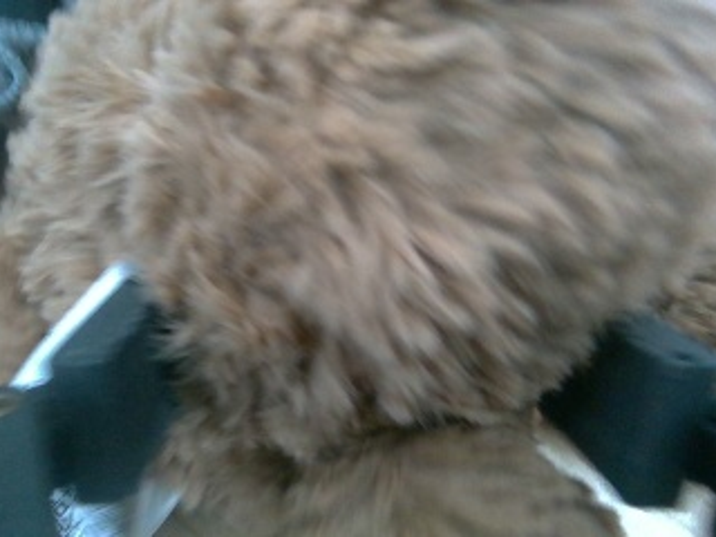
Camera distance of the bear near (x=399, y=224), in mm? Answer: 80 mm
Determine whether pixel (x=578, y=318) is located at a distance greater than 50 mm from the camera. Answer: yes
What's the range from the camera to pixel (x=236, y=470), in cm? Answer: 9.0 cm
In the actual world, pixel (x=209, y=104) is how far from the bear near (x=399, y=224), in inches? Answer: 1.6 in
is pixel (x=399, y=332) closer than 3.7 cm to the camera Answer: no
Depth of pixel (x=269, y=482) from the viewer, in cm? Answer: 9.0 cm
